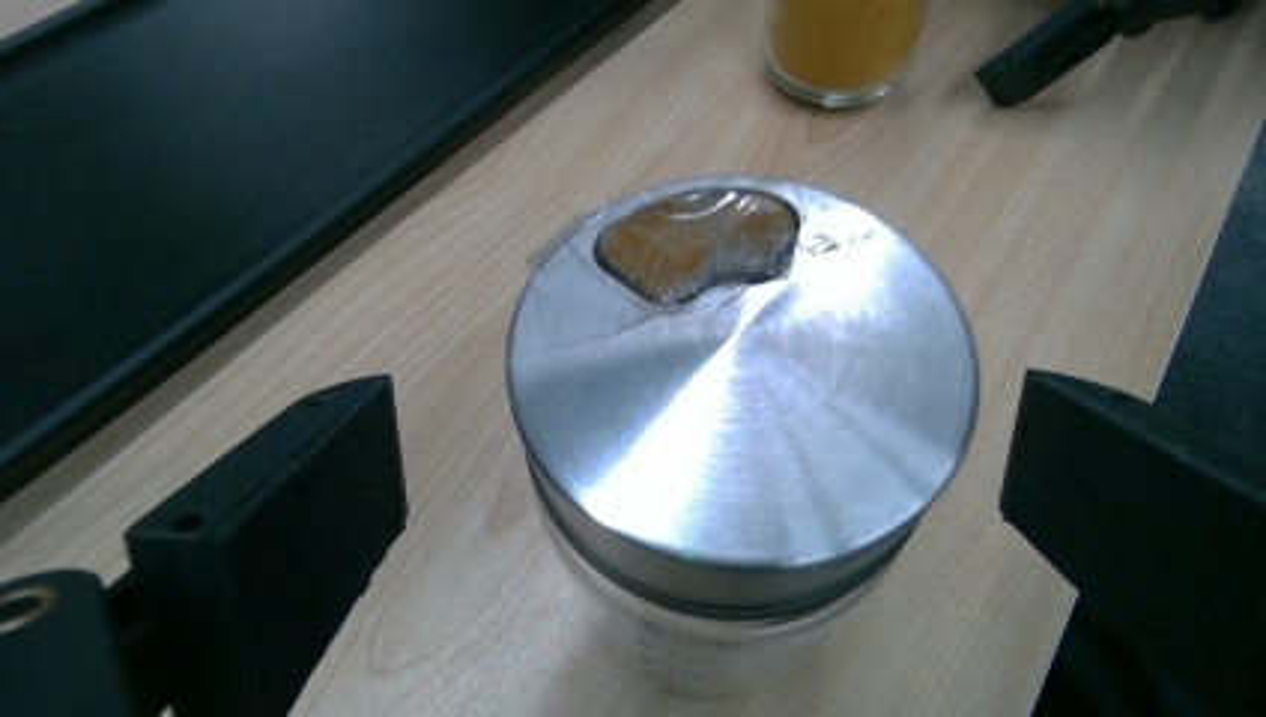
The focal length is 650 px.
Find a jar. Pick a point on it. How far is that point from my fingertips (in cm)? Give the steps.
Where the fingertips would meet: at (688, 402), depth ≈ 11.4 cm
Jar: at (837, 40), depth ≈ 18.0 cm
Ahead = object depth - fingertip depth = 18.0 - 11.4 = 6.6 cm
Right of the fingertips ≈ 4.7 cm
Down from the fingertips ≈ -9.7 cm
Distance = sqrt(ahead^2 + right^2 + down^2) = sqrt(6.6^2 + 4.7^2 + (-9.7)^2) = 12.6 cm
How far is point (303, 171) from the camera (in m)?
0.196
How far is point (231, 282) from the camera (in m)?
0.175
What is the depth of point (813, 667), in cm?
12.6
